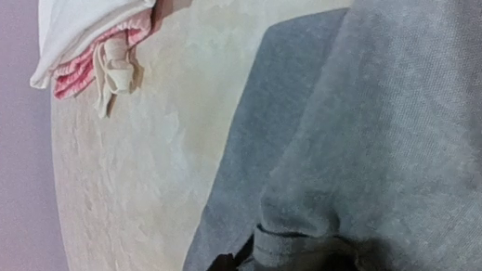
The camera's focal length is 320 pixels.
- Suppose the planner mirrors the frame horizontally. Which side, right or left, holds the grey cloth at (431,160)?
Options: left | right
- left
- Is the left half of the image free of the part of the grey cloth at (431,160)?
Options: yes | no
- yes
